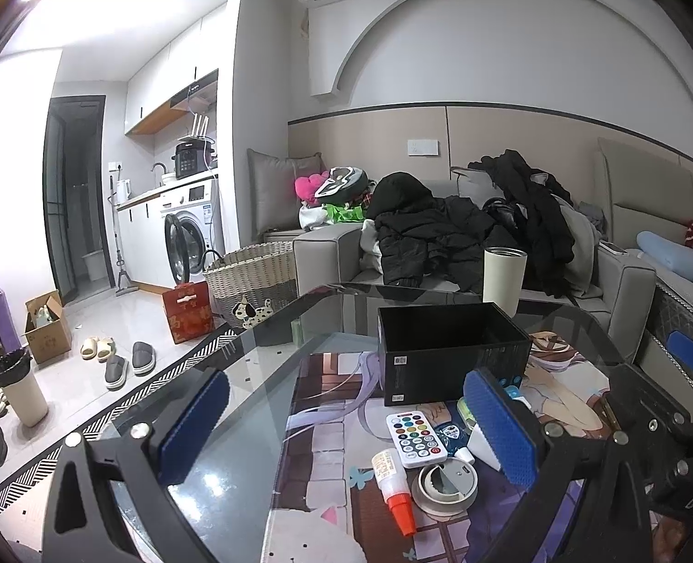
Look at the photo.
(1) How much larger is the depth of point [357, 78] than that of point [321, 515]? Roughly is fine. Tell me briefly.
Solution: Point [357, 78] sits deeper in the scene than point [321, 515], by 1245 millimeters.
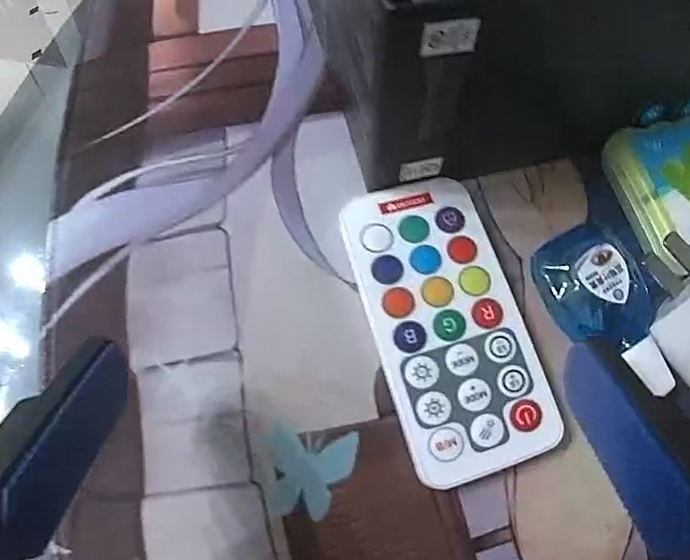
(2) How much larger is the depth of point [253, 223] than that of point [530, 396]? Roughly is fine. Tell me briefly.
Solution: Point [253, 223] sits deeper in the scene than point [530, 396], by 24 millimeters.
